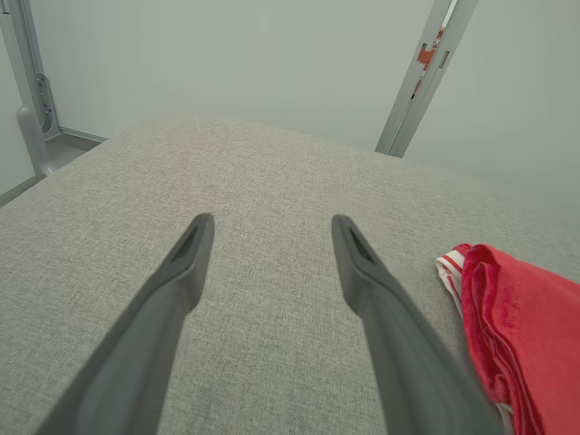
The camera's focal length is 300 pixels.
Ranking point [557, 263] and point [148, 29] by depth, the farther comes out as point [148, 29].
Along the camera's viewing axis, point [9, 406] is 13.0 centimeters out.
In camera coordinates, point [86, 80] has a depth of 74.9 centimeters.
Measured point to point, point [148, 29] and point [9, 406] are 78.7 centimeters apart.
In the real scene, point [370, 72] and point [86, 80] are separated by 75.4 centimeters, point to point.
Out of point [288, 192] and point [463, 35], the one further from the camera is point [463, 35].
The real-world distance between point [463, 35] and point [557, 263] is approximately 51.7 centimeters.
